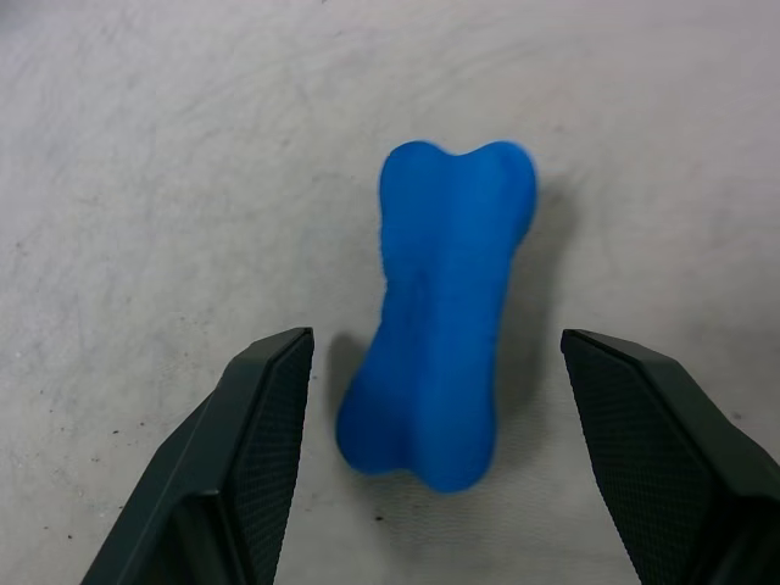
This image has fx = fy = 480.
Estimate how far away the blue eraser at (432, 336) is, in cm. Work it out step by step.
Physical span ≈ 6.6 cm
Edges: (409, 468), (465, 154)
Span in the image = √((465 - 409)² + (468 - 154)²) = 319 px
Depth = focal length × physical span / span in the image = 480 × 6.6 / 319 = 9.9 cm
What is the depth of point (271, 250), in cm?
13.0
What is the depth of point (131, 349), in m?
0.13
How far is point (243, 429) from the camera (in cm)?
6.4
